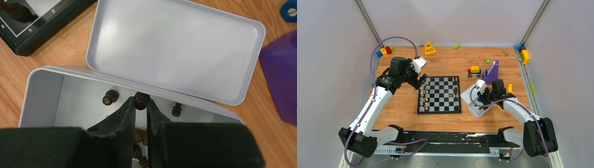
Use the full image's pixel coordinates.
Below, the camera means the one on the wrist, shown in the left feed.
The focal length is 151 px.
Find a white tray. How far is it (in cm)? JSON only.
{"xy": [42, 94], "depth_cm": 14.1}
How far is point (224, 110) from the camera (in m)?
0.137
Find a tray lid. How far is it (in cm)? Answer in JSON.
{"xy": [175, 46], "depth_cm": 17.8}
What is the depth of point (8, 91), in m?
0.180
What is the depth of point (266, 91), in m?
0.188
